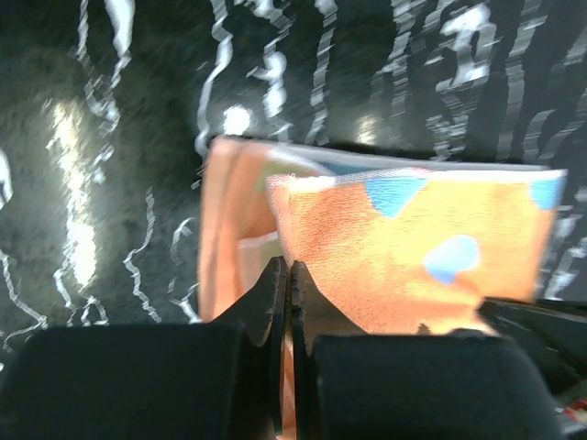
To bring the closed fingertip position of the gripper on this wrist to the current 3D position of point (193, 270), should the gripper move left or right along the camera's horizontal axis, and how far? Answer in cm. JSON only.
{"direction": "left", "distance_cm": 5.6}

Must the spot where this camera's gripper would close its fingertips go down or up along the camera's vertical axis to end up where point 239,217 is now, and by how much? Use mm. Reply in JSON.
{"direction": "up", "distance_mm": 22}

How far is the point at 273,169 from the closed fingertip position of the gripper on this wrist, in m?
0.057

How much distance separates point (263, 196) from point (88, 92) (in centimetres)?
9.1

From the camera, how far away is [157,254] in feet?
0.634

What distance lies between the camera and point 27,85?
14.7 centimetres

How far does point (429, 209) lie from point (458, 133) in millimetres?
55

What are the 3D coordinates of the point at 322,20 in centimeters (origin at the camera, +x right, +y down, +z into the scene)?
(1.4, -10.0, 17.5)

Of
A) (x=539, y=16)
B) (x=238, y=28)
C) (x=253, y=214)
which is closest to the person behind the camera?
(x=238, y=28)

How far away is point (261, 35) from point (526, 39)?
0.547 ft

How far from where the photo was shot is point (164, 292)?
20.4 centimetres

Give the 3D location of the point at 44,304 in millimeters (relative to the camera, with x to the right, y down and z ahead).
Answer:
(-130, 42, 184)

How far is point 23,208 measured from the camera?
0.164 metres

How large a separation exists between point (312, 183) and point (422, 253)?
0.302 feet

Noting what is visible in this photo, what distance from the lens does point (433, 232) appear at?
223mm

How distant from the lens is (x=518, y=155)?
251 mm

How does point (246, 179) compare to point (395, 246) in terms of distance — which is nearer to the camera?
point (246, 179)

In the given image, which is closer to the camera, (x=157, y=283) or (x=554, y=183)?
(x=157, y=283)

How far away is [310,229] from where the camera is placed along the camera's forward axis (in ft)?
0.628

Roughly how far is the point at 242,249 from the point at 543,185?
207mm

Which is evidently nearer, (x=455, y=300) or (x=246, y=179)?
(x=246, y=179)

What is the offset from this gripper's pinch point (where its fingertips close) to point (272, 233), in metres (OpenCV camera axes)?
(-0.010, -0.014, 0.041)

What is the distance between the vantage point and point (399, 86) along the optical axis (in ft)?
0.660

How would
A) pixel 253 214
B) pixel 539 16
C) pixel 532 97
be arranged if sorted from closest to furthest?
pixel 253 214 → pixel 539 16 → pixel 532 97

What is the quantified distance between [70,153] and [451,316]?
25.5 centimetres

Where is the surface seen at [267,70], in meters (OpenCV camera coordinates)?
(-0.014, -0.075, 0.175)

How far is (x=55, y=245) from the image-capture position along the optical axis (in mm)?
174
